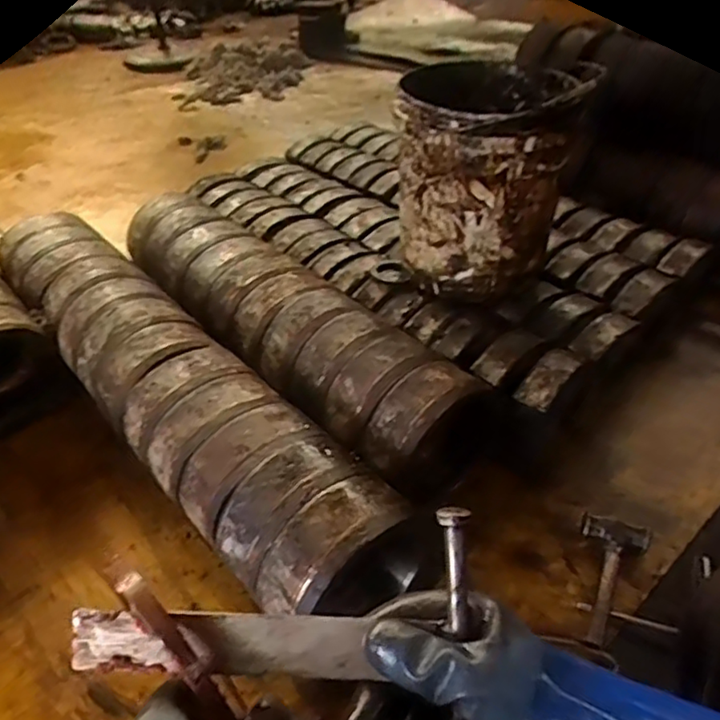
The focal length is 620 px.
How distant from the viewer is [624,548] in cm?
91.0

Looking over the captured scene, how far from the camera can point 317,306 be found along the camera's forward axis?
1048 millimetres

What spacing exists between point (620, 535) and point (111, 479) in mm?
837

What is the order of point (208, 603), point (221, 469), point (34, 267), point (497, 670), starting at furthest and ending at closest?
point (34, 267)
point (208, 603)
point (221, 469)
point (497, 670)

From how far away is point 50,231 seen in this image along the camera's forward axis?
1.27 m

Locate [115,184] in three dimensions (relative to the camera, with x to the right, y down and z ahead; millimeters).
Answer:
(-774, -558, 1970)

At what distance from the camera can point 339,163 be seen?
5.219 feet

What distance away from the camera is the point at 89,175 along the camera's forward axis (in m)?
1.97

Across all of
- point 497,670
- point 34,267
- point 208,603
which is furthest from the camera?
point 34,267

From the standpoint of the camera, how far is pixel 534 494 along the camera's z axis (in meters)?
1.01

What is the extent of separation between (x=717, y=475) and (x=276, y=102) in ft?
6.47

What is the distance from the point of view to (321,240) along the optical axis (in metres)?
1.32

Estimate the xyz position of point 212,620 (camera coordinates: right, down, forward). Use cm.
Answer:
(-8.7, 15.4, 36.6)

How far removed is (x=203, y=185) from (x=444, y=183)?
802mm

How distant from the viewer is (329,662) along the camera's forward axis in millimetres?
357

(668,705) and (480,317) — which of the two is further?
(480,317)

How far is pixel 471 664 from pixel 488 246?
2.639 ft

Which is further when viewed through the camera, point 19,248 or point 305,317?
point 19,248

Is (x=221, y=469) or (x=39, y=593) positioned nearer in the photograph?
(x=221, y=469)

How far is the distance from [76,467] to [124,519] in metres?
0.16

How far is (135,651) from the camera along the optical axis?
0.37 m

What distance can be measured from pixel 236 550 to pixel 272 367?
14.12 inches

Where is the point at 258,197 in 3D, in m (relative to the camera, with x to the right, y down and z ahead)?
(-0.246, -0.394, 1.509)
